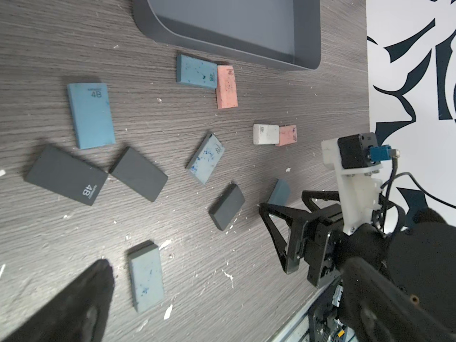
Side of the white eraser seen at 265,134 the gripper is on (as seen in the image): left
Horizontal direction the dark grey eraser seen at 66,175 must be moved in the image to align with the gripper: right.
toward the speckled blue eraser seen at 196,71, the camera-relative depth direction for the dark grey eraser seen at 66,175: farther
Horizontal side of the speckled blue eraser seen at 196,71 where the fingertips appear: right
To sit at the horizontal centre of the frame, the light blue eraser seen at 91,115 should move right.
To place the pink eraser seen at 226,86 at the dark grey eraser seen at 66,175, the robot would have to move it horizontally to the left in the image.
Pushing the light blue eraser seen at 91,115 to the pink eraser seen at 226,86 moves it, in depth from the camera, farther
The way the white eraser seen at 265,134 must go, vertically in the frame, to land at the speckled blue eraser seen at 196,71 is up.
